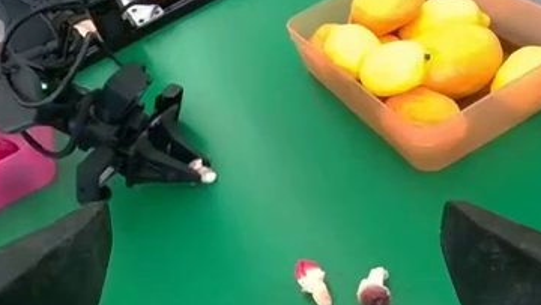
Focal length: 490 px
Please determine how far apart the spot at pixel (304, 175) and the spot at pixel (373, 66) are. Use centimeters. That's roughly 12.6 centimeters.
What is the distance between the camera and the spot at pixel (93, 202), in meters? Maybe 0.468 meters.
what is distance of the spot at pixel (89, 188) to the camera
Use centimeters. Estimated at 45.8 centimeters.
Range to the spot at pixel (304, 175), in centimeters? About 50.4 centimeters from the camera.
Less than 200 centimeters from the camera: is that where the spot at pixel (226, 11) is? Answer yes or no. yes
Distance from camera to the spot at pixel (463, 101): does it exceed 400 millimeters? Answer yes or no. yes
